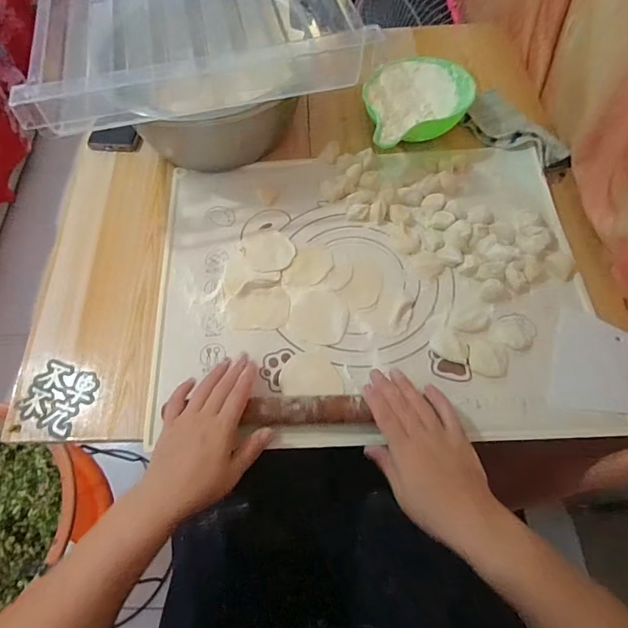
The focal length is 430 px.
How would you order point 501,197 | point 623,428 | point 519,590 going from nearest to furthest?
point 519,590, point 623,428, point 501,197

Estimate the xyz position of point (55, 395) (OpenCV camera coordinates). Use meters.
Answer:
(-0.292, 0.092, 0.455)

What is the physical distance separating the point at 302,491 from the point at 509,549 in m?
0.224

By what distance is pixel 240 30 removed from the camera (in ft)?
1.848

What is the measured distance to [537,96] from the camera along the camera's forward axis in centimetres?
70.8

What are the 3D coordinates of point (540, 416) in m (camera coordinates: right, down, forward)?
(0.232, 0.107, 0.459)

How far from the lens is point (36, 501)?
560 mm

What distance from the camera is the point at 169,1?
0.603 meters

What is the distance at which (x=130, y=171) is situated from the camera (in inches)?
24.31

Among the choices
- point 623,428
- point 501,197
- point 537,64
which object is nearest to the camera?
point 623,428

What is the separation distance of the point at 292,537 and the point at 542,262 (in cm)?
43.7

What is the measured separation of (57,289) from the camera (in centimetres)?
51.8

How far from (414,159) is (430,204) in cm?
8.2

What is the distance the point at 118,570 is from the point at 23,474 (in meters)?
0.397

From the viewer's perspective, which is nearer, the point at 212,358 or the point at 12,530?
the point at 212,358

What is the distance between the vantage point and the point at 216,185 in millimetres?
602

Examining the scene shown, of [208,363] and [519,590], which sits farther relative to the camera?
[208,363]

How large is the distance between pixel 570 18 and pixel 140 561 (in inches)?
30.46

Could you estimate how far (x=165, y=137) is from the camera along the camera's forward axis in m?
0.569

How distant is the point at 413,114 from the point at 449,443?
0.473 metres

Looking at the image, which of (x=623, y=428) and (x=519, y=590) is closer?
(x=519, y=590)

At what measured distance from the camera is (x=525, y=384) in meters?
0.474

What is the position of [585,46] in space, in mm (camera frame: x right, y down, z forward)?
(311, -308, 533)
